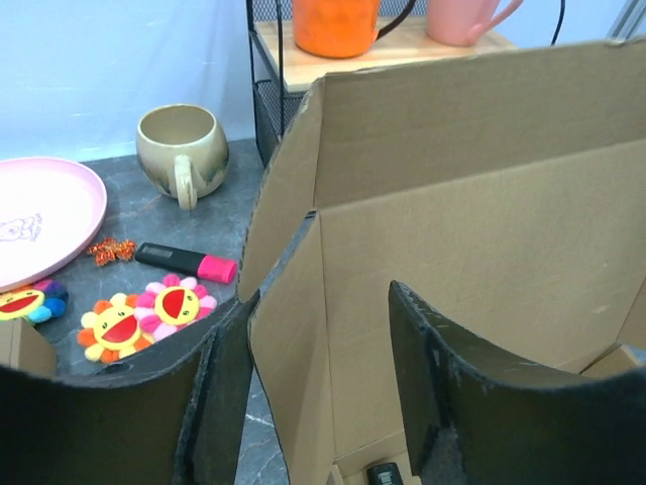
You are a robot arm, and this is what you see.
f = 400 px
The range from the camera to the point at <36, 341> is 31.0 cm.
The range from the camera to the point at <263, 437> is 31.4 cm.
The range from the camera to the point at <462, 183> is 17.6 cm.
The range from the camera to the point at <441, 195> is 17.6 cm.
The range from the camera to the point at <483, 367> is 7.4 cm.
